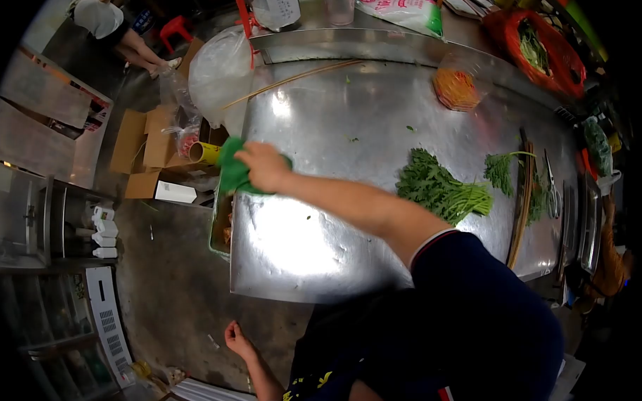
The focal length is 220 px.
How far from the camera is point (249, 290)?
1.369ft

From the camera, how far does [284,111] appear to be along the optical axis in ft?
1.542

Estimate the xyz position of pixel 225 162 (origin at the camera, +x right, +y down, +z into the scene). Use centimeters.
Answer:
(-21.4, -8.6, 45.1)

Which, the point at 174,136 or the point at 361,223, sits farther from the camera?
the point at 174,136

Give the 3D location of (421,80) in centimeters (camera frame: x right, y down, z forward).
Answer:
(27.4, -32.1, 47.2)

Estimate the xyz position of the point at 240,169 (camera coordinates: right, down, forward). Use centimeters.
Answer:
(-17.4, -6.7, 44.4)

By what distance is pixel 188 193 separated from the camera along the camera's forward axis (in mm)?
904

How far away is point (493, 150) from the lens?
0.430 m

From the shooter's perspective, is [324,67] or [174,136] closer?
[324,67]

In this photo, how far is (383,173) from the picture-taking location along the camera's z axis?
0.439 meters

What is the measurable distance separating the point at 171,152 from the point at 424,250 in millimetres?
1319

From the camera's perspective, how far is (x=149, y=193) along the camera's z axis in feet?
3.362

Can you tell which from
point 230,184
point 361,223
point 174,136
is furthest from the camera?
point 174,136

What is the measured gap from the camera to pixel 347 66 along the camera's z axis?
19.13 inches

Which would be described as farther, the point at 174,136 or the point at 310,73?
the point at 174,136

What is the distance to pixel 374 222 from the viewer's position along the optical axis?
0.262 meters

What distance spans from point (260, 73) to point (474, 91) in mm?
592

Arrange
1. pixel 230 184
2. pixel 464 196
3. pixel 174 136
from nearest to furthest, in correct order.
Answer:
pixel 464 196, pixel 230 184, pixel 174 136

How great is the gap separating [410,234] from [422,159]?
23.5cm

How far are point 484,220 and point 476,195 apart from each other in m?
0.081

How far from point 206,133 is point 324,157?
0.709 meters

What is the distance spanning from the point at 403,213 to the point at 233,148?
1.267 ft

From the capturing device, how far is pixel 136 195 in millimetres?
1046
